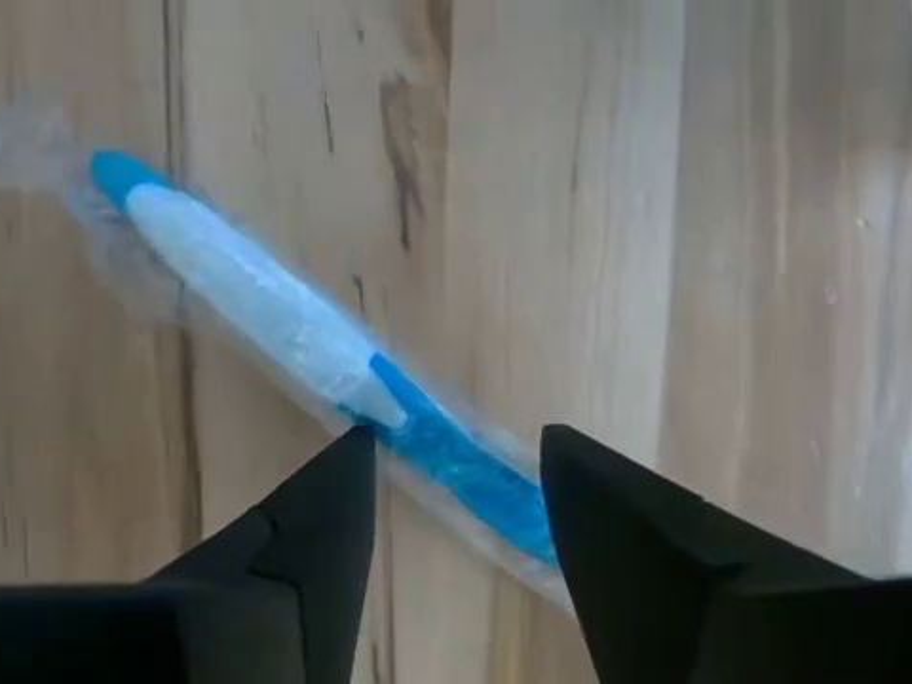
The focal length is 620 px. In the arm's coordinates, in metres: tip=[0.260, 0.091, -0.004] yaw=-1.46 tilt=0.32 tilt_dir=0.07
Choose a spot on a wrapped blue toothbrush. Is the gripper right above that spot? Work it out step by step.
Wrapped blue toothbrush: at (303, 371)
Where the gripper would land: (466, 441)
Gap right in the image ~ -0.029 m
Gap up in the image ~ 0.013 m
Image right, in the arm's axes = (cos(yaw), sin(yaw)) = (cos(-1.46), sin(-1.46)) = (0.111, -0.994)
Image up, in the arm's axes = (-sin(yaw), cos(yaw)) = (0.994, 0.111)
Move = gap right * image right + gap up * image up = -0.029 * (0.111, -0.994) + 0.013 * (0.994, 0.111) = (0.010, 0.030) m
Target = tip + move = (0.260, 0.091) + (0.010, 0.030) = (0.270, 0.121) m
Length of the move = sqrt(0.010**2 + 0.030**2) = 0.032 m
Lined up (within 0.02 m)? 0.032 >= 0.02, so no
